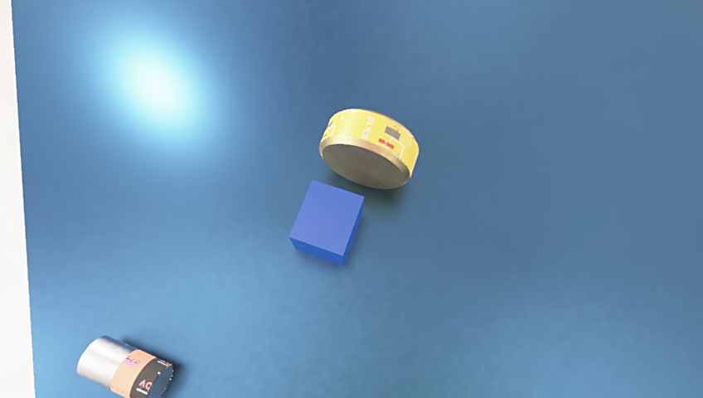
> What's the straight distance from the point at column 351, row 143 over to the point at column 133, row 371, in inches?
9.6 inches
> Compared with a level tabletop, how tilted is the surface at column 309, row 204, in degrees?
0°
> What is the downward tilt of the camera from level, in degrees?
70°
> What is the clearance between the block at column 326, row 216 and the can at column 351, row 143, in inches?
1.0 inches
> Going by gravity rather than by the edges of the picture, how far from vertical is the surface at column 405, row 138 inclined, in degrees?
47°
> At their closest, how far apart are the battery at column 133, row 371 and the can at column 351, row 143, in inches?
8.4 inches
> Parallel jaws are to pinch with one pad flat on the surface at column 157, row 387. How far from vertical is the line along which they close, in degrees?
90°
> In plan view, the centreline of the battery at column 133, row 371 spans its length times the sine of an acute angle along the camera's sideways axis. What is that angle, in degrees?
70°
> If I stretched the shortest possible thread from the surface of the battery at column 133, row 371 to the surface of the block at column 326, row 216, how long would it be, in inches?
5.4 inches
